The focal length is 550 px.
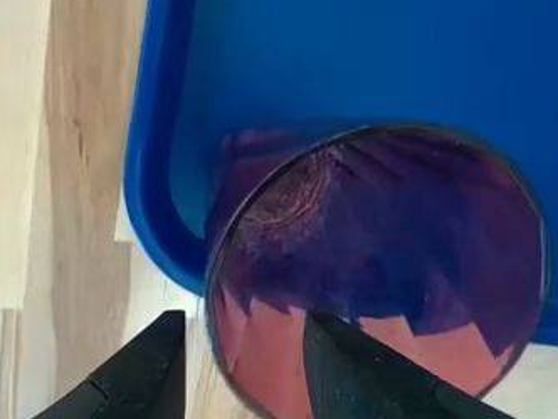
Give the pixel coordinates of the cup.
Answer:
(384, 254)

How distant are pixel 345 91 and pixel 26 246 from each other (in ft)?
0.619

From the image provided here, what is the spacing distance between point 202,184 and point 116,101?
61 mm

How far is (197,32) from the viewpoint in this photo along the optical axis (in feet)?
0.884

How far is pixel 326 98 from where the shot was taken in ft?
0.966

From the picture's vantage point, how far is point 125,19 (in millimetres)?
261

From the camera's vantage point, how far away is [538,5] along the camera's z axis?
0.308m

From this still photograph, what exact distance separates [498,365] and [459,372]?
0.033 feet

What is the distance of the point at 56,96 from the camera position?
0.859ft

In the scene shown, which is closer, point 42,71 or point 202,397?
point 42,71

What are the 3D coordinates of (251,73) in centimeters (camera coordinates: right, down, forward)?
(-1.5, -6.9, 28.1)

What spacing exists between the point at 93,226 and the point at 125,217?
18 millimetres

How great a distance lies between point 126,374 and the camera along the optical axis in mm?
72

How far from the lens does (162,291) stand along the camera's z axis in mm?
303

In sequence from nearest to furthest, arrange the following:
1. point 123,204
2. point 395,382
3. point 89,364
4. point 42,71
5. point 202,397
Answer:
point 395,382, point 42,71, point 123,204, point 89,364, point 202,397

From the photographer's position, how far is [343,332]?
0.314 feet

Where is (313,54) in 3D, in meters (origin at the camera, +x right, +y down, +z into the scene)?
(0.016, -0.078, 0.287)

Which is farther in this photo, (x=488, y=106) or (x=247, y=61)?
(x=488, y=106)
